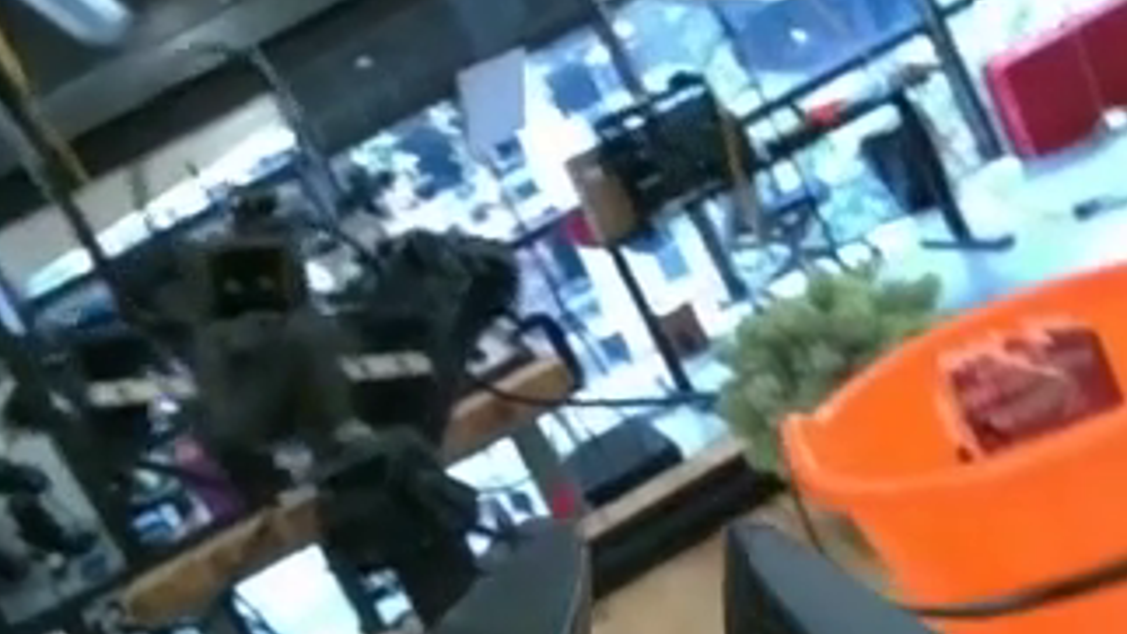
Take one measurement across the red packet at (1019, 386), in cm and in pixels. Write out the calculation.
Actual size ≈ 6.2 cm
Endpoints: (951, 411), (1106, 356)
Size in the image = √((1106 − 951)² + (411 − 356)²) = 164 px
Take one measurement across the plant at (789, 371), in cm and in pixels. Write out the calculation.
Actual size ≈ 11.6 cm
Endpoints: (733, 429), (880, 278)
Size in the image = √((880 − 733)² + (429 − 278)²) = 211 px
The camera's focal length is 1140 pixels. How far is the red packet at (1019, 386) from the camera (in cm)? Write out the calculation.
Distance = focal length × actual size ÷ size in the image = 1140 × 6.2 ÷ 164 = 43.1 cm
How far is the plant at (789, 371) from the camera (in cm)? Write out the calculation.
Distance = focal length × actual size ÷ size in the image = 1140 × 11.6 ÷ 211 = 62.7 cm
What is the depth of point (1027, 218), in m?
4.001
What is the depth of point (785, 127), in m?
4.029
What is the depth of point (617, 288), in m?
3.925
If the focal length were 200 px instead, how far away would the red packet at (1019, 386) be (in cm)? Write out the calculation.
Distance = focal length × actual size ÷ size in the image = 200 × 6.2 ÷ 164 = 7.6 cm
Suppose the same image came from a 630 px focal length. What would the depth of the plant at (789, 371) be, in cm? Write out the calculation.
Distance = focal length × actual size ÷ size in the image = 630 × 11.6 ÷ 211 = 34.6 cm
